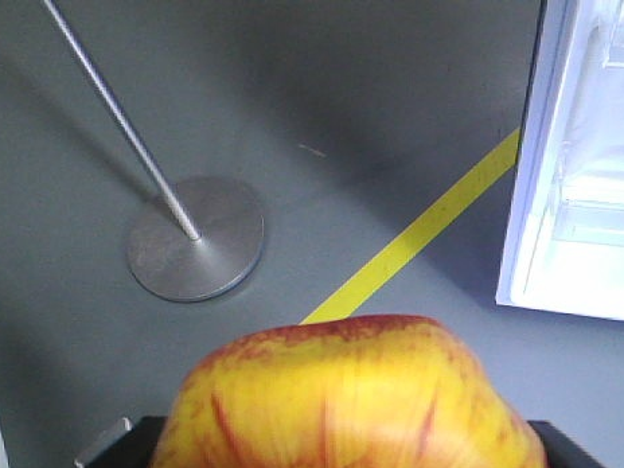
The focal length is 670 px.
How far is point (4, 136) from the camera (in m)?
1.530
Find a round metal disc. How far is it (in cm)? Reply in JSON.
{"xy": [182, 269], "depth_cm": 126.2}
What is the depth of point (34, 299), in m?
1.304
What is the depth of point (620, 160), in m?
0.753
